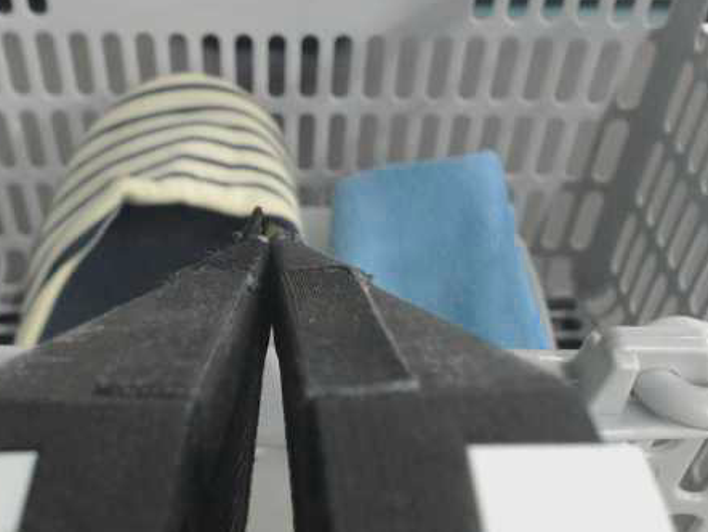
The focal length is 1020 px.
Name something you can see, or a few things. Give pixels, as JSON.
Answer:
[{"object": "slipper", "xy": [157, 213]}, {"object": "blue cloth", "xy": [438, 245]}]

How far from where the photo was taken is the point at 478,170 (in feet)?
1.47

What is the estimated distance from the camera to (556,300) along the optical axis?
579 mm

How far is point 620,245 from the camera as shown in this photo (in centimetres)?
55.7

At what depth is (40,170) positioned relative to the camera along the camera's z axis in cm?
51.9

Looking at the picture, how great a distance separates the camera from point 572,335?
56.3cm

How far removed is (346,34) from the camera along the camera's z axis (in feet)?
1.53

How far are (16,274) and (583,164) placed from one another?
12.43 inches

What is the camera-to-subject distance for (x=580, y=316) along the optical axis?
567 mm

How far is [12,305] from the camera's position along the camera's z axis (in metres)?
0.54

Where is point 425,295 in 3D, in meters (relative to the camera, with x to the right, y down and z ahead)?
(0.028, 0.012, 0.409)

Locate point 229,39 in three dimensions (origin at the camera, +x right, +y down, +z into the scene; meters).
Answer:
(-0.057, -0.104, 0.461)
